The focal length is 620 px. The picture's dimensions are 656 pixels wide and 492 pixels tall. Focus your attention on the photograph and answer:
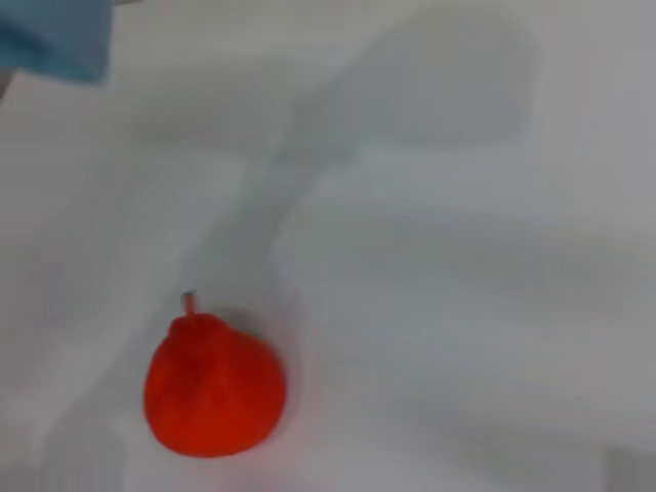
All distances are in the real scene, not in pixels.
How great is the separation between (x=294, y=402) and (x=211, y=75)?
30.4cm

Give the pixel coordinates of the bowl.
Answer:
(56,35)

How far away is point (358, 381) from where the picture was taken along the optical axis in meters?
0.341

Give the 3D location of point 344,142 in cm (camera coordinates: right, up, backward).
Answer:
(0.7, 7.0, -41.5)

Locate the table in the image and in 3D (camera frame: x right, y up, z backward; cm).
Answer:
(461,309), at (6.6, -3.2, -32.3)

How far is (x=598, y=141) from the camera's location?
1.042 ft

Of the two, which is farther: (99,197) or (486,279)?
(99,197)

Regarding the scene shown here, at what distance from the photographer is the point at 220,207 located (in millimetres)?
461

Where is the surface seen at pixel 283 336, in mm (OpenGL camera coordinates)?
(-32, -55, -382)

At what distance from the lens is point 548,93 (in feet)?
1.129

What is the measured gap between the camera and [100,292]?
0.502 meters

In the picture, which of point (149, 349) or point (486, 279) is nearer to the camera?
point (486, 279)

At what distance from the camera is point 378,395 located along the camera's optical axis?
332mm

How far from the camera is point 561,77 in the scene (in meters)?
0.344

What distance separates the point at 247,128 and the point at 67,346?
226mm

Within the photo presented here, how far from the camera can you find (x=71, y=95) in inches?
25.93

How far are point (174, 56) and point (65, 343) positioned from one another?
10.75 inches

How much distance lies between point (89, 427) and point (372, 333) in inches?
9.38
